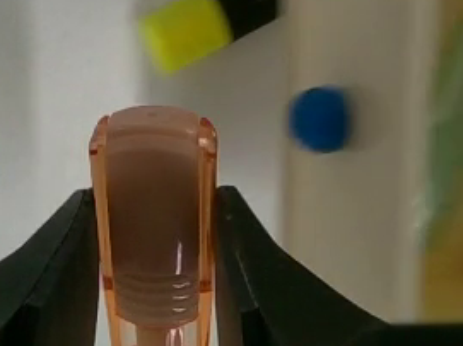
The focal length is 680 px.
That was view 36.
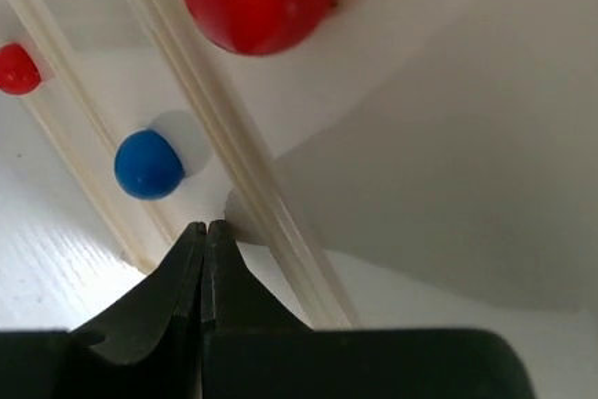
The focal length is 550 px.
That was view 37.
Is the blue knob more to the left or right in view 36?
right
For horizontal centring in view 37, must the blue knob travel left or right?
right
